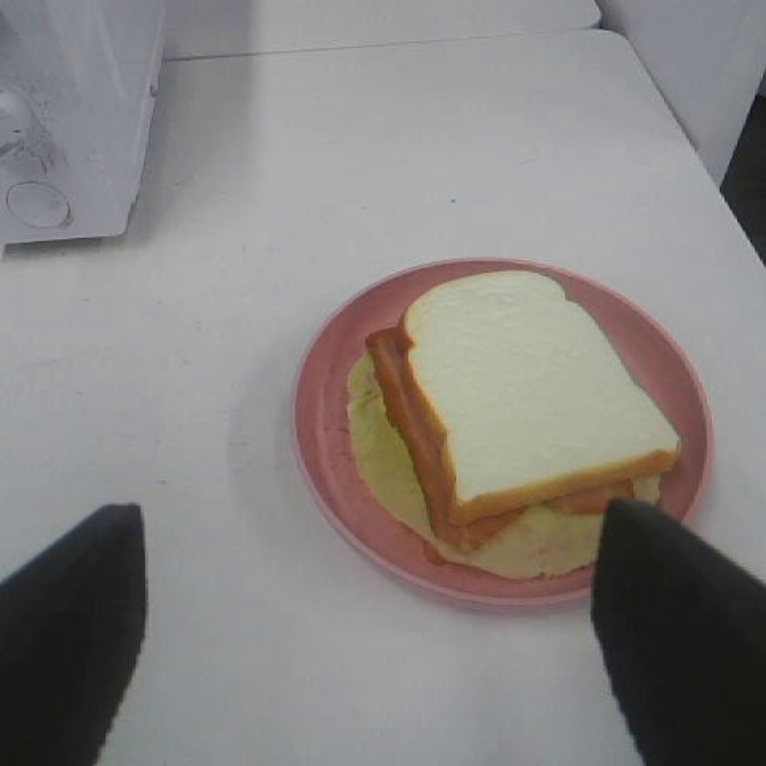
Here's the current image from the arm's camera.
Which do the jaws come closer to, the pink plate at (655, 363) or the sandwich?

the sandwich

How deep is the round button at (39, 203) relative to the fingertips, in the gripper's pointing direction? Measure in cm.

39.3 centimetres

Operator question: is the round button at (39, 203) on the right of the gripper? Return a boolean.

false

